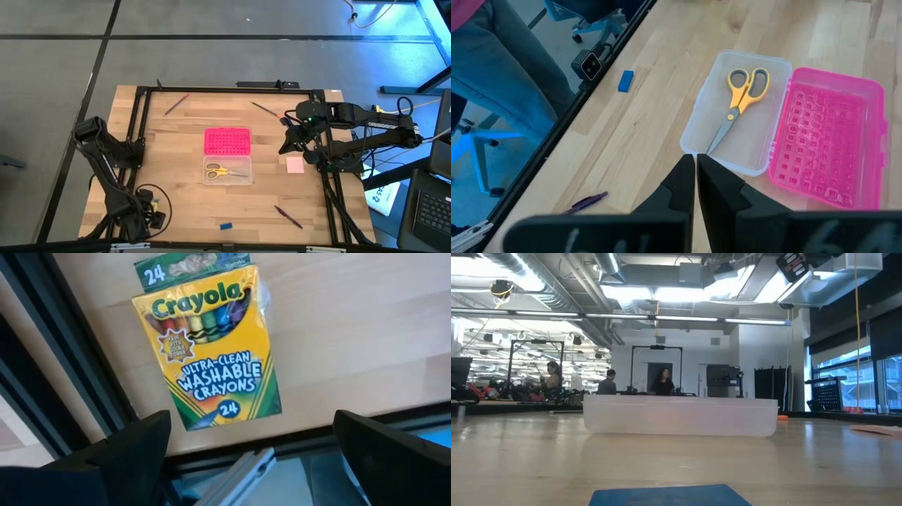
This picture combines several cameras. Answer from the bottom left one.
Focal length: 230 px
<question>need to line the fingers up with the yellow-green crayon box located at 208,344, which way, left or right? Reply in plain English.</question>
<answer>To bring the tool in line with the yellow-green crayon box located at 208,344, nudge it left.</answer>
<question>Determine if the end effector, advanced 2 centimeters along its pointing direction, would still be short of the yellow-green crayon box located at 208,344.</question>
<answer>Yes.</answer>
